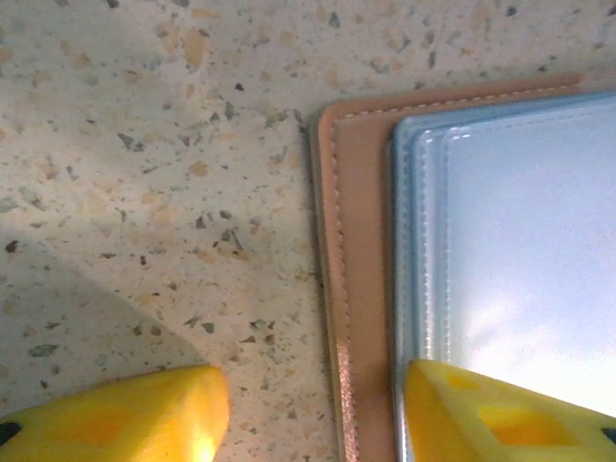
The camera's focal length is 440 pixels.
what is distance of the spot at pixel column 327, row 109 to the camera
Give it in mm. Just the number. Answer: 79
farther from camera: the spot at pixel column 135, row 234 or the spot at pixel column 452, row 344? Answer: spot at pixel column 452, row 344
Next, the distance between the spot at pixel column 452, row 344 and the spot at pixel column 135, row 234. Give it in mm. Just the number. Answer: 70
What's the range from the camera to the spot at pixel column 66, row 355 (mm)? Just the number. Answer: 79
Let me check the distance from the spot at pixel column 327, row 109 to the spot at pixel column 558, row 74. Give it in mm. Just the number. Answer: 53
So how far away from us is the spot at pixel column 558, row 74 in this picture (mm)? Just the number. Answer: 92
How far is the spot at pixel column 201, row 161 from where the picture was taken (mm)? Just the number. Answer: 75
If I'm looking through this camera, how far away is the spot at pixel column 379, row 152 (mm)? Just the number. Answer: 82
